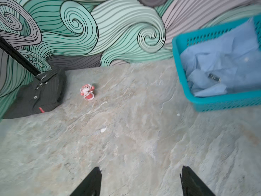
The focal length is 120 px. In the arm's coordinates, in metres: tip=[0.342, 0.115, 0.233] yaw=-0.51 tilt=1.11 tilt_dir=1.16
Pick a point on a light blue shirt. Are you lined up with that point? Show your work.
Light blue shirt: pixel (233, 64)
Going straight down, the gripper lands at: (159, 190)
Gap right in the image ≈ 0.261 m
Gap up in the image ≈ 0.295 m
Image right, in the arm's axes = (cos(yaw), sin(yaw)) = (cos(-0.51), sin(-0.51)) = (0.873, -0.488)
Image up, in the arm's axes = (-sin(yaw), cos(yaw)) = (0.488, 0.873)
Move = gap right × image right + gap up × image up = 0.261 × (0.873, -0.488) + 0.295 × (0.488, 0.873) = (0.372, 0.130) m
Goal = tip + move = (0.342, 0.115) + (0.372, 0.130) = (0.714, 0.245) m
Length of the move = √(0.372² + 0.130²) = 0.394 m
Lined up (within 0.02 m)? 0.394 ≥ 0.02, so no
